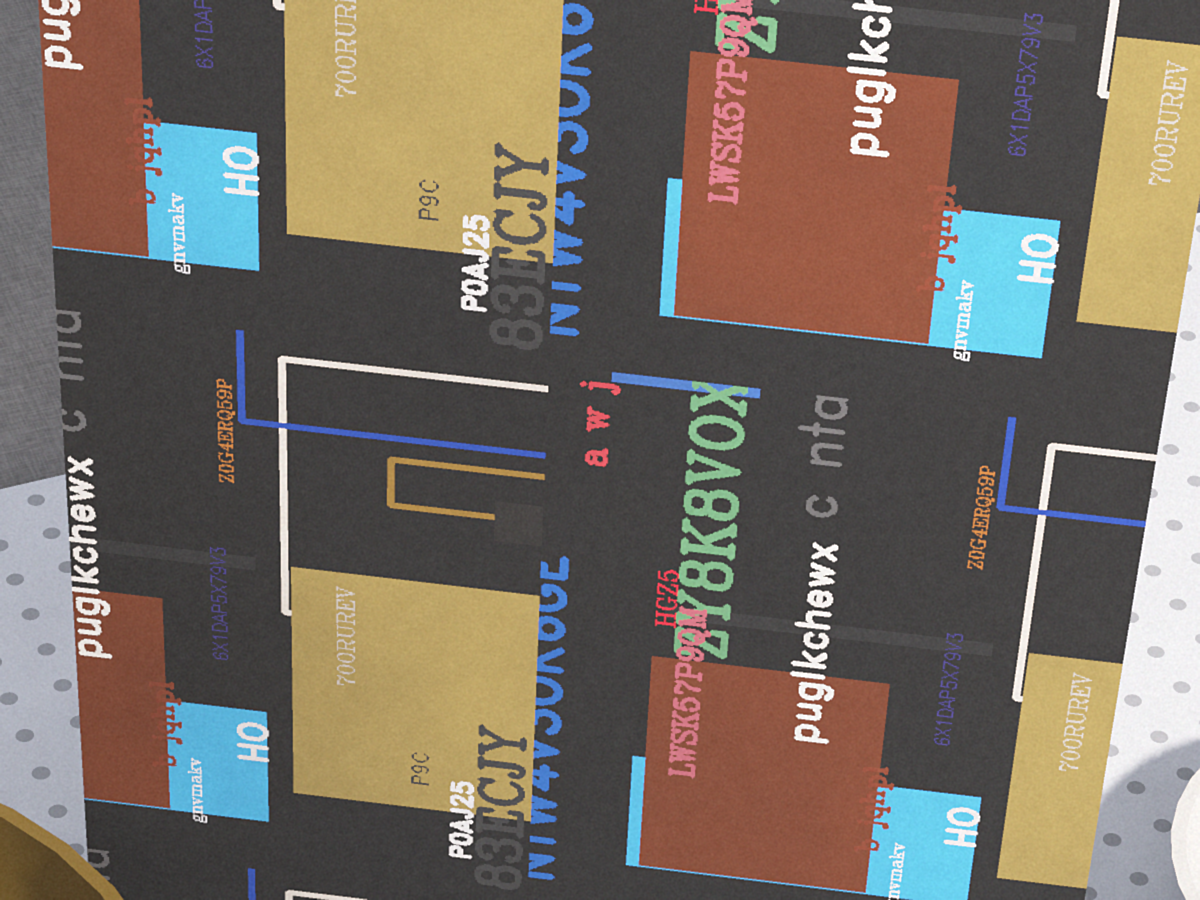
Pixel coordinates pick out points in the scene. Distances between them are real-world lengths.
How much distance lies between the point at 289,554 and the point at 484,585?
1.39 inches

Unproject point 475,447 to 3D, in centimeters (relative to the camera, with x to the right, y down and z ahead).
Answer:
(-2.2, 0.0, 73.5)

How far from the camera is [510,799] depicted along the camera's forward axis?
78.9 centimetres

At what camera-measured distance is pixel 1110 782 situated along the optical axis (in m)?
0.90

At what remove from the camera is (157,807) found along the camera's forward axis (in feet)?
2.63

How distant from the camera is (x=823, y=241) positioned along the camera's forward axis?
69.6 centimetres

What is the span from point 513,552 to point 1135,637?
22.6 cm

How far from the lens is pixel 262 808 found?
31.48 inches

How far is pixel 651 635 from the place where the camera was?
75.8 cm

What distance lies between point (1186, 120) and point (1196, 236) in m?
0.37

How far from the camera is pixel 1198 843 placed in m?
0.86

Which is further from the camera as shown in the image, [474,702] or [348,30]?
[474,702]

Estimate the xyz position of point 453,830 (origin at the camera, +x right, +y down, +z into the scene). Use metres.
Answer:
(-0.028, 0.072, 0.797)

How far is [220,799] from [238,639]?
0.04m

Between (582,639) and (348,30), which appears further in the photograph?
(582,639)

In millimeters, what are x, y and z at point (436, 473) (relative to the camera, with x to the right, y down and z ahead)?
(-29, 4, 740)

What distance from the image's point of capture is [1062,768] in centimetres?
76.6

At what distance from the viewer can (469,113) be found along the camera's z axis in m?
0.69

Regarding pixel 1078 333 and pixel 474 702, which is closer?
pixel 1078 333

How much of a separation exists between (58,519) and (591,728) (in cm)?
21.2

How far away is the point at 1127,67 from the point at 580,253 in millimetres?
98
